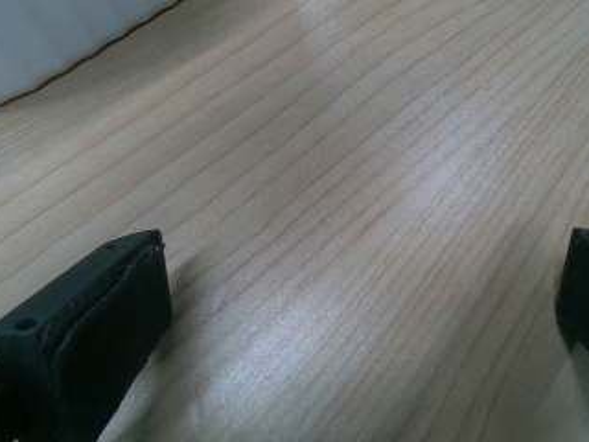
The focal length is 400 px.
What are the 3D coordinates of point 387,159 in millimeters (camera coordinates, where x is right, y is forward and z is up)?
(27, 116, 18)

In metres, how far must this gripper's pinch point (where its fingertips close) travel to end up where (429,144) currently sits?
0.039

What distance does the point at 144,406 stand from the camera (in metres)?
0.093

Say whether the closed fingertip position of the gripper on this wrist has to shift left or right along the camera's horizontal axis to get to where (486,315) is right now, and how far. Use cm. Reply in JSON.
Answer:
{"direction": "right", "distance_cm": 3.0}

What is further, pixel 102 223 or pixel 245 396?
pixel 102 223

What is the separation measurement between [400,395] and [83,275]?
7.0 cm

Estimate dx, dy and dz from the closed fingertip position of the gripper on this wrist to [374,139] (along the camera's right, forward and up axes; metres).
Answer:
(0.007, 0.006, 0.032)

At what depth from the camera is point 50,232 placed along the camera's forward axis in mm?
113

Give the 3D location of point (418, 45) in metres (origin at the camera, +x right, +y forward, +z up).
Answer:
(0.043, 0.134, 0.060)

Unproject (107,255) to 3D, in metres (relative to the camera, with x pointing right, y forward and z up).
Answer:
(-0.034, 0.074, -0.006)

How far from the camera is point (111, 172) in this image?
12.0 cm

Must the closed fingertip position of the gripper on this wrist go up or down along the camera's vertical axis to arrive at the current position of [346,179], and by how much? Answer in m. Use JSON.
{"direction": "up", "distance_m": 0.019}

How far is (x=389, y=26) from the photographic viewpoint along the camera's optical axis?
0.139 m

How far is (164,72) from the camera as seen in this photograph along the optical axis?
13.6cm

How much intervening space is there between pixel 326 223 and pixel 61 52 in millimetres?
99

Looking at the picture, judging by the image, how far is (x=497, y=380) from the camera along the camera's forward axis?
3.48 inches

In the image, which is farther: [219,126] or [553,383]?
[219,126]

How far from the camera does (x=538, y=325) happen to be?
0.093 metres

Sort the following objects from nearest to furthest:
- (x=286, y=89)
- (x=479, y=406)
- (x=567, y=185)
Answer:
(x=479, y=406)
(x=567, y=185)
(x=286, y=89)

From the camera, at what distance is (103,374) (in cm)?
6.8

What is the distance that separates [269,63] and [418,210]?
0.071 m

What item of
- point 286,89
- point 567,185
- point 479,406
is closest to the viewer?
point 479,406

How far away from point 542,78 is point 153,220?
12.9cm

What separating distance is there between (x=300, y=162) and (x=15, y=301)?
82 millimetres

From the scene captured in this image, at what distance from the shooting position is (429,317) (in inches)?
3.77

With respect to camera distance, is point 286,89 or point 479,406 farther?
point 286,89
